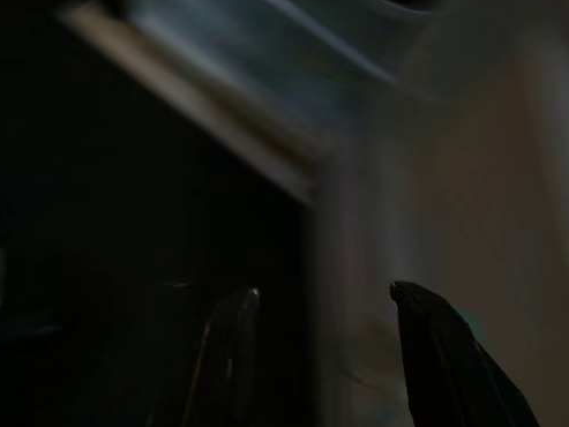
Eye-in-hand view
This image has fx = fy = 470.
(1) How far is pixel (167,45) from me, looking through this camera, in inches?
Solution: 33.6 inches.
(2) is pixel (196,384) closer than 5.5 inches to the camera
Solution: Yes.
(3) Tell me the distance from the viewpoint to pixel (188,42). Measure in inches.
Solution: 33.4 inches.
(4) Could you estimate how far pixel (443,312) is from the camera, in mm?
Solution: 88 millimeters.
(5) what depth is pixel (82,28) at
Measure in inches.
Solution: 34.9 inches.
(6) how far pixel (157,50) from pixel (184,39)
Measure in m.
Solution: 0.061 meters.
